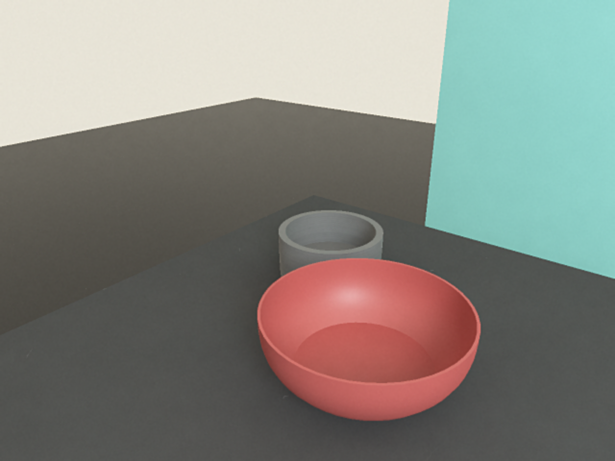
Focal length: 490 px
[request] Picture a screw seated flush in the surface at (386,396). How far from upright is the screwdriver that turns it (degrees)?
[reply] 87°
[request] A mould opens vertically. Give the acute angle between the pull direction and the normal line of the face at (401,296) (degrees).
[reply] 66°
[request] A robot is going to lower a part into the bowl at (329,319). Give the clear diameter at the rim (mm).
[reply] 107 mm
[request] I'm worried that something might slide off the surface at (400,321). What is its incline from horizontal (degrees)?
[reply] 42°
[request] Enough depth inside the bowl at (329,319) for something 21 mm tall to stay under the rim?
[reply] yep
